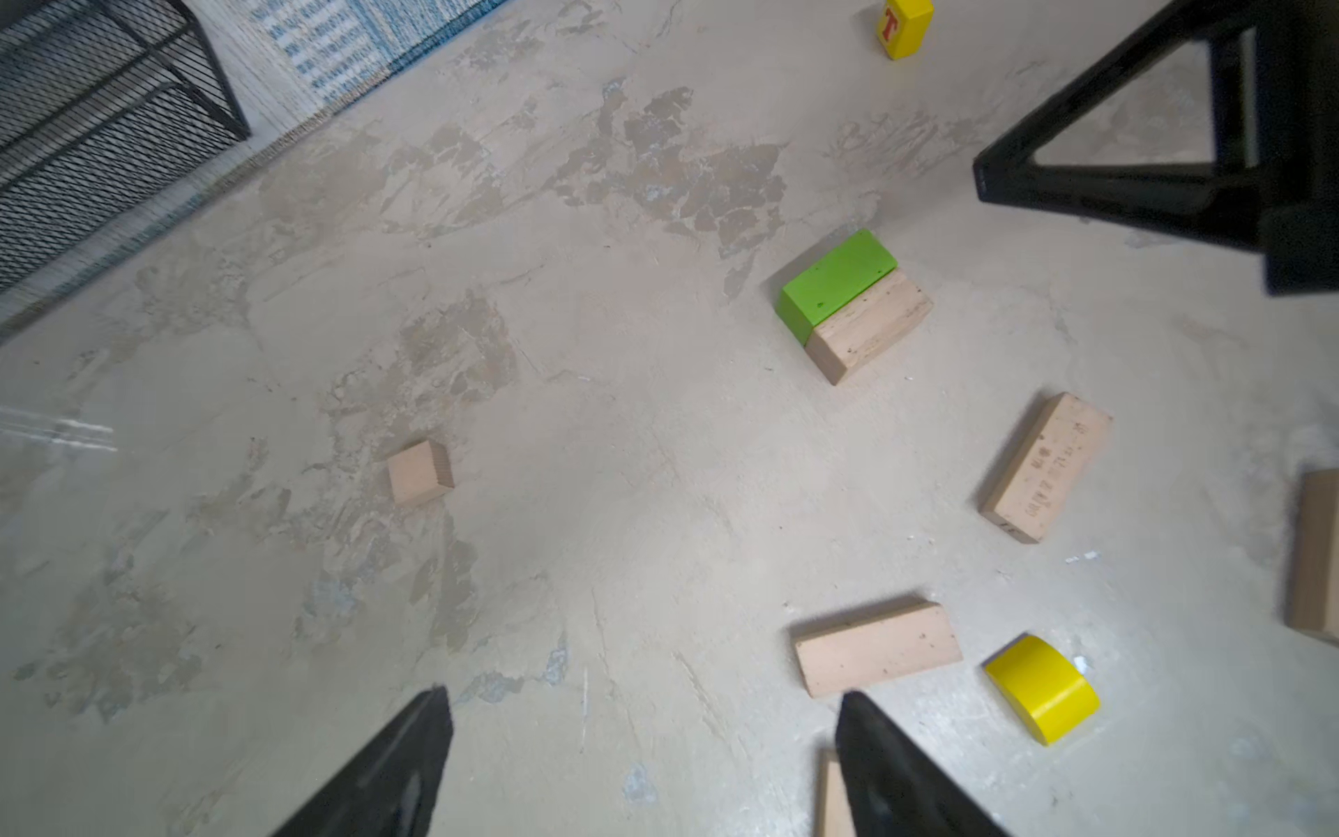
Could you tell me how long the tan wood block at (899, 643) is in the real world?
a) 4cm b) 8cm
=> b
closer to camera: the green block at (858, 263) or the tan wood block at (899, 643)?
a) the tan wood block b) the green block
=> a
How much distance separates the camera from the small tan wooden cube at (420, 466)?
a) 59cm b) 29cm c) 7cm d) 14cm
=> b
